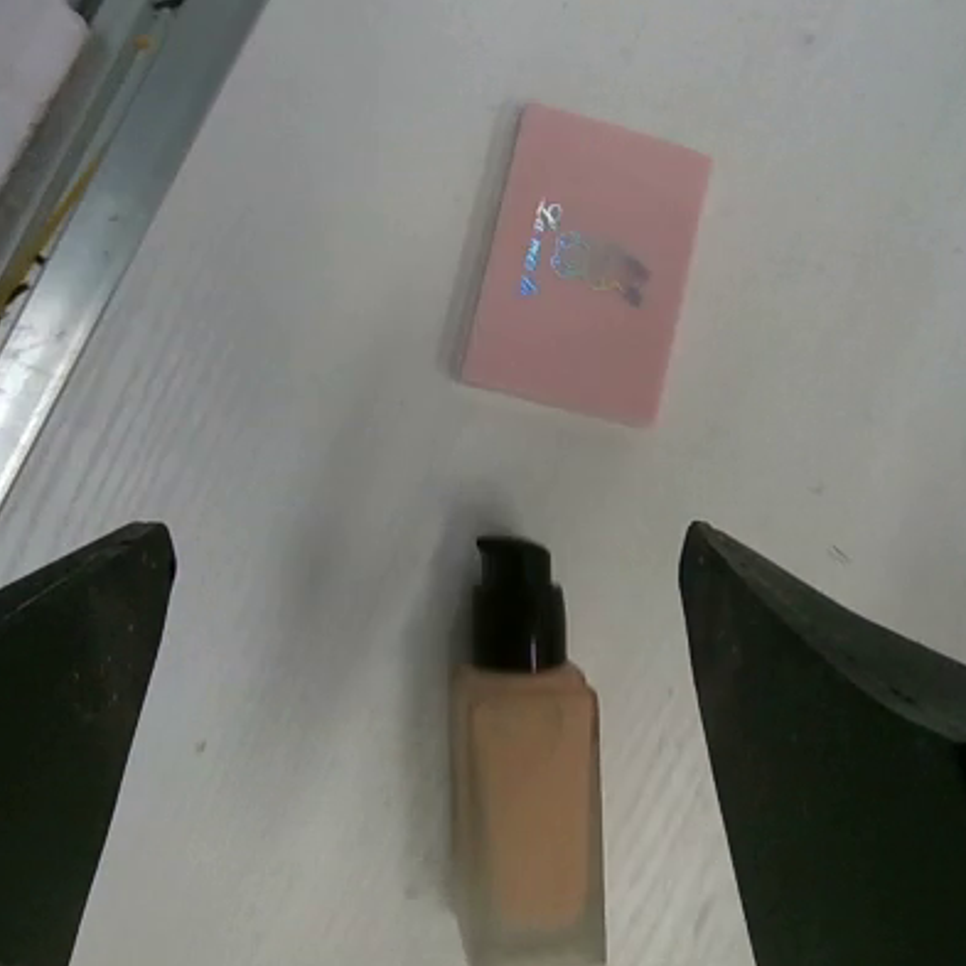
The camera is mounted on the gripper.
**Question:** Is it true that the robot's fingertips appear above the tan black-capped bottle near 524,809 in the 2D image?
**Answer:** Yes.

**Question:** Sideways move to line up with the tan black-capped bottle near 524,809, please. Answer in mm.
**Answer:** From here, 20 millimetres to the right.

